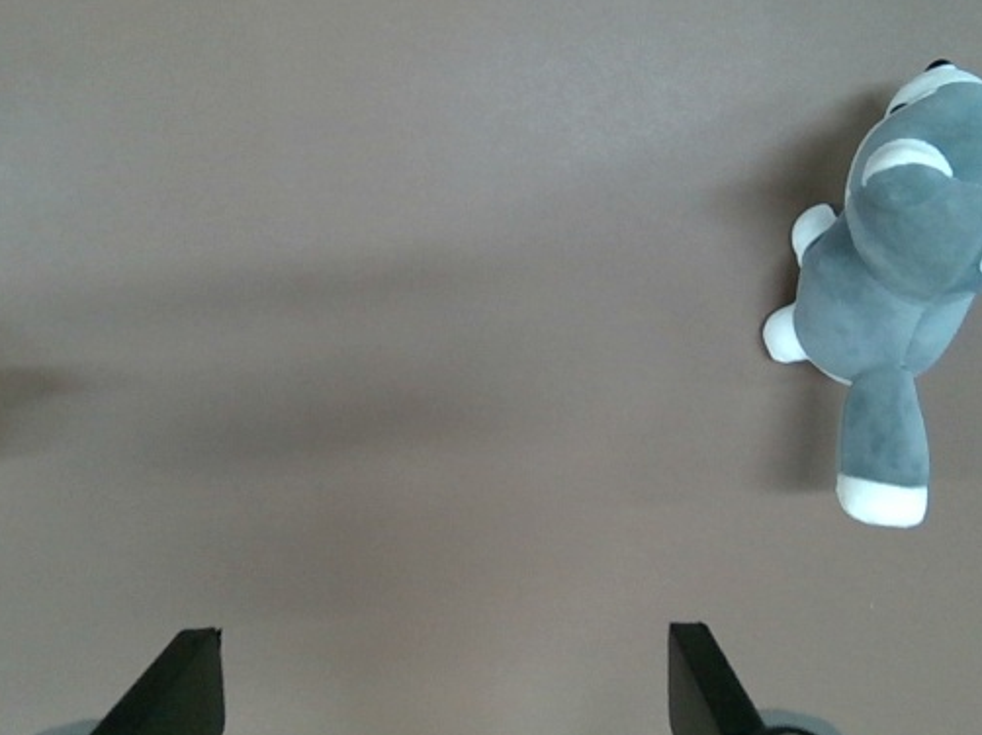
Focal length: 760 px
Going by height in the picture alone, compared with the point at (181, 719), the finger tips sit higher.
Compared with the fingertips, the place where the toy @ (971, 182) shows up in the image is higher.
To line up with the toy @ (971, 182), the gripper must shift right.
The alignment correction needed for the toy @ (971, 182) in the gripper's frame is 25 centimeters right and 12 centimeters up.
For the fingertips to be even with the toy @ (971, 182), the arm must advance 23 centimeters.
